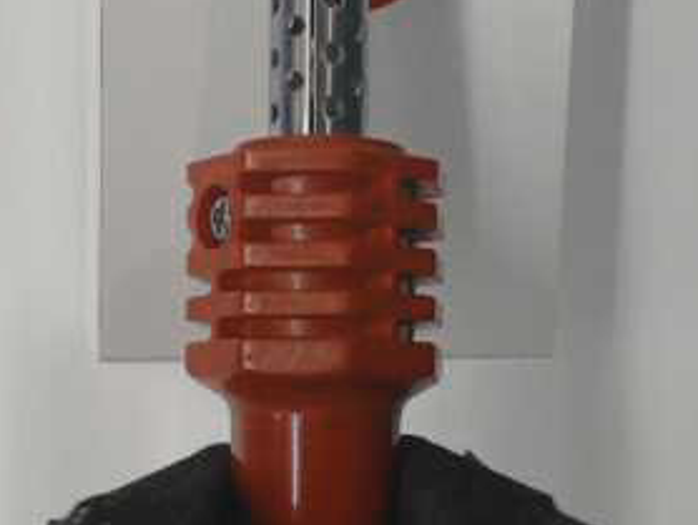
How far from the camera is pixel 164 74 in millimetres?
188

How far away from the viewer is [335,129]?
156 mm

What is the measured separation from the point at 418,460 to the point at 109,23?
0.067 m

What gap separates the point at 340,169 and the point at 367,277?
0.010 meters

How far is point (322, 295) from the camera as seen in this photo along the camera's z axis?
0.147 m

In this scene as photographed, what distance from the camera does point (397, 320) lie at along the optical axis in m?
0.152

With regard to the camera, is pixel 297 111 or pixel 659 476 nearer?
pixel 297 111

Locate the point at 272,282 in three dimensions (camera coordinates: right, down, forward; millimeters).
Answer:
(-7, 2, 150)

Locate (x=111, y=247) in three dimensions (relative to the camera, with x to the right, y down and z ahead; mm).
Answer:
(-27, -2, 187)

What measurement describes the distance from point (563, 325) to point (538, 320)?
1.8 cm

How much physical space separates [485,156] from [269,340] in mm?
56

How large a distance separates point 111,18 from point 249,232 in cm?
4.7

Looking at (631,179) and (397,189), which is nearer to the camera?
(397,189)

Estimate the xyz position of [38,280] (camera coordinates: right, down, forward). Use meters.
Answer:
(-0.038, 0.002, 0.201)

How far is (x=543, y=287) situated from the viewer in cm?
19.8

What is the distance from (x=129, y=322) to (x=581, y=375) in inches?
2.52

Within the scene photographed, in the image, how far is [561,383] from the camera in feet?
0.711

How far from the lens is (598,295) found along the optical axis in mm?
217

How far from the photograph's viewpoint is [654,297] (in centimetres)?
21.8

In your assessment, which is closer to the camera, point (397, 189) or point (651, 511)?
point (397, 189)

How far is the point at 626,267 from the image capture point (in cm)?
21.7
